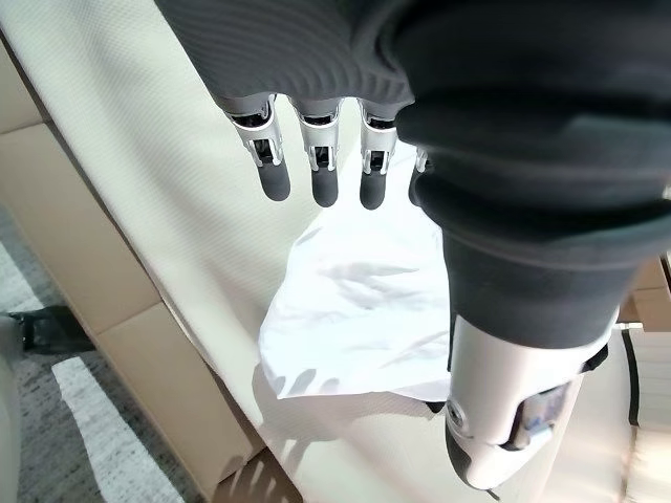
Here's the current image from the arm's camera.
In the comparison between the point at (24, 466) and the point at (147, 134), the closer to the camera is the point at (147, 134).
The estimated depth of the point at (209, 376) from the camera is 0.33 m.
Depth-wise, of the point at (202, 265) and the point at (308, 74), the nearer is the point at (308, 74).
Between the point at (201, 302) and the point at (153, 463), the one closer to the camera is the point at (201, 302).
